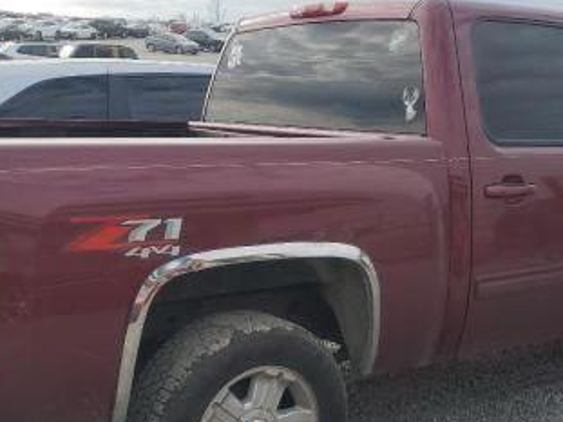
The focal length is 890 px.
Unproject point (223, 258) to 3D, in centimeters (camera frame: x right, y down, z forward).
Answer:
(-18, 15, 281)

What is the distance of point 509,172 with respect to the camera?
3535 millimetres

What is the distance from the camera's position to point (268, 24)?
4.46 m

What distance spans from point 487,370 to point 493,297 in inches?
59.6

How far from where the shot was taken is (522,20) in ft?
12.6

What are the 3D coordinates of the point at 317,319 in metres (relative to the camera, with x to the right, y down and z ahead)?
(0.15, 0.44, 3.59)

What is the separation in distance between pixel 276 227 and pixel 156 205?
0.44 meters

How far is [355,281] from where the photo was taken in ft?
10.7

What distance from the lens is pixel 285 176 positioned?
297 cm

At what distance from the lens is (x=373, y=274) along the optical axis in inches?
125

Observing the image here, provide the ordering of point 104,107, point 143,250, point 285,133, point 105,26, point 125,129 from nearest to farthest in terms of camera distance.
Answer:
point 143,250 < point 285,133 < point 125,129 < point 104,107 < point 105,26

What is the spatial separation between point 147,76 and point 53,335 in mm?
5502

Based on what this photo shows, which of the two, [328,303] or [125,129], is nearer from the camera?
[328,303]

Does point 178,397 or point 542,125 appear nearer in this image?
point 178,397

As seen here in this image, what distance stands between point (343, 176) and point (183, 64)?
17.9 feet

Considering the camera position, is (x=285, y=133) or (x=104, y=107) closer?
(x=285, y=133)

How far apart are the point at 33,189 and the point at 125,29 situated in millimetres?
82445

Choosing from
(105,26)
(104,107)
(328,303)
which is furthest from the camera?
(105,26)

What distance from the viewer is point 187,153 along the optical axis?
2.79 m

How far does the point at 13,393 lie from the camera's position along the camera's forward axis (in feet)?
8.40

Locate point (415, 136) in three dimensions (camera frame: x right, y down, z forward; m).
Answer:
(0.52, -0.29, 3.45)

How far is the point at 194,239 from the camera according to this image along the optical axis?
2.76m

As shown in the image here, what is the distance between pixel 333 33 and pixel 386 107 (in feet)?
1.78
